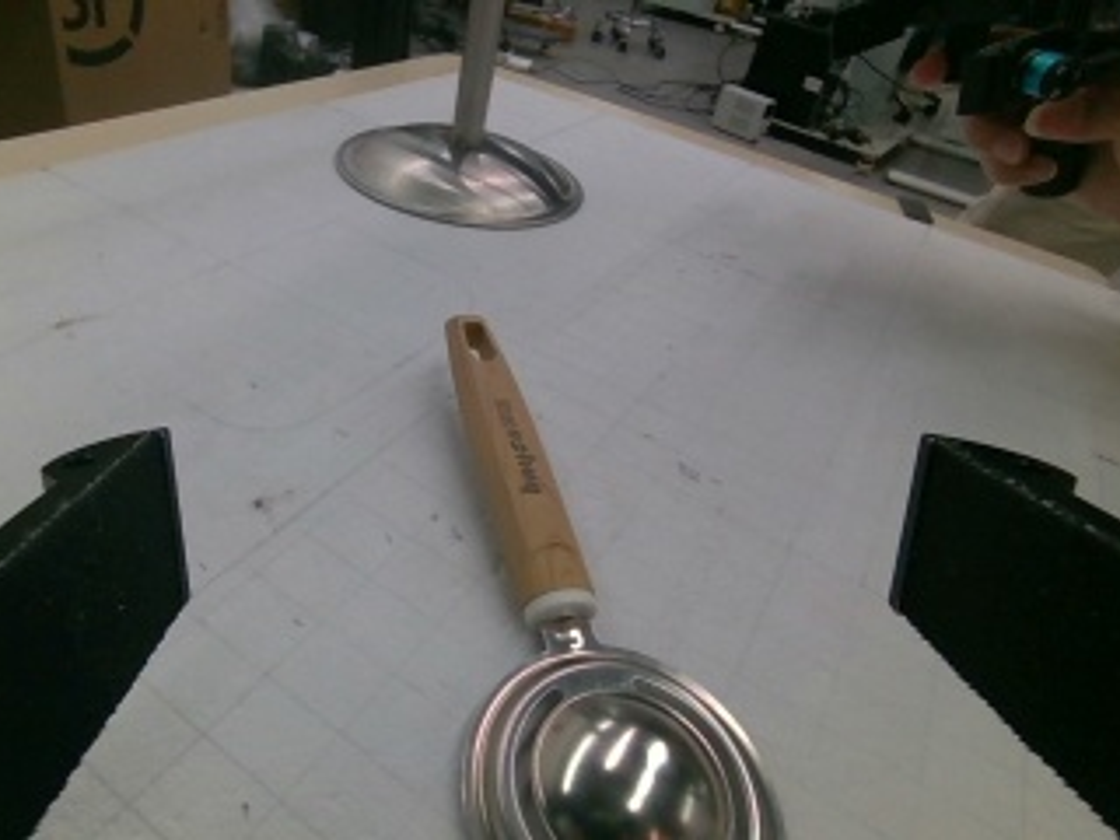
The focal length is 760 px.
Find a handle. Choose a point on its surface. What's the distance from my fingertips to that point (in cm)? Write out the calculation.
Where the fingertips would meet: at (527, 470), depth ≈ 11.4 cm
Handle: at (551, 589), depth ≈ 19.9 cm
Forward = object depth - fingertip depth = 19.9 - 11.4 = 8.5 cm
Right of the fingertips ≈ 1.4 cm
Down from the fingertips ≈ 3.7 cm
Distance = √(forward² + right² + down²) = √(8.5² + 1.4² + 3.7²) = 9.4 cm
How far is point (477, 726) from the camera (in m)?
0.179
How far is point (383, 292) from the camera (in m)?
0.337
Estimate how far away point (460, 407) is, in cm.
25.4
